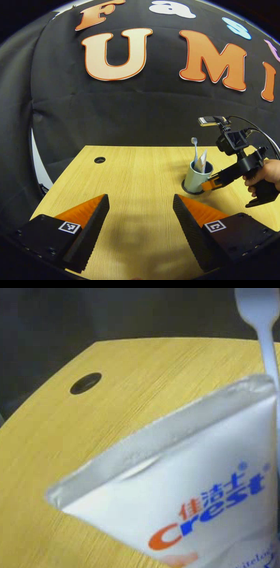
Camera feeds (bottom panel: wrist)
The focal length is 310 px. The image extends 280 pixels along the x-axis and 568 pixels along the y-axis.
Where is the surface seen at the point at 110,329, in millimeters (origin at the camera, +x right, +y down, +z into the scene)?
(-83, -225, 597)

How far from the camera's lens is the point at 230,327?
0.415 m

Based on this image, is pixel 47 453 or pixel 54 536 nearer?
pixel 54 536

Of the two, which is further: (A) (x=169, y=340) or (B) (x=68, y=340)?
(B) (x=68, y=340)

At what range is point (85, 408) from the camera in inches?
17.44

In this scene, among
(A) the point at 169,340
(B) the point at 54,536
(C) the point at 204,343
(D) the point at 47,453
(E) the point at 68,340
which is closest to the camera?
(B) the point at 54,536

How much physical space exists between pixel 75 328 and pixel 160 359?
285 mm

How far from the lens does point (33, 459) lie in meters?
0.407

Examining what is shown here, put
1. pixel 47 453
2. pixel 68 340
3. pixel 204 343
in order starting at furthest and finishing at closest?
pixel 68 340 > pixel 204 343 > pixel 47 453

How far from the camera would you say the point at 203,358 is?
1.374 feet

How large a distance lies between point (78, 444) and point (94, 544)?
15.9cm

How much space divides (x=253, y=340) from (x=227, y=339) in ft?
0.142

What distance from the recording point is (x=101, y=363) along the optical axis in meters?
0.556

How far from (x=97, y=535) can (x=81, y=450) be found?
0.135 m

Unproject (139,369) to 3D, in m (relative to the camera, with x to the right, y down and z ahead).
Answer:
(-0.008, -0.100, 0.467)

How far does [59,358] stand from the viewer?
0.674 metres

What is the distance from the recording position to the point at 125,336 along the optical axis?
0.588m

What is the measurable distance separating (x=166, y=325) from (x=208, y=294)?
116 mm

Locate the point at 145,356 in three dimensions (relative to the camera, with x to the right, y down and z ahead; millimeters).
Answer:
(-1, -134, 498)

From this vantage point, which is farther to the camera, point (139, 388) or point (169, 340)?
point (169, 340)

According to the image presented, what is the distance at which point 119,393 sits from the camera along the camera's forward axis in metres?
0.433

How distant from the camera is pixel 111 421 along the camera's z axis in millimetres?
385

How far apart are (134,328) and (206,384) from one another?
10.28 inches
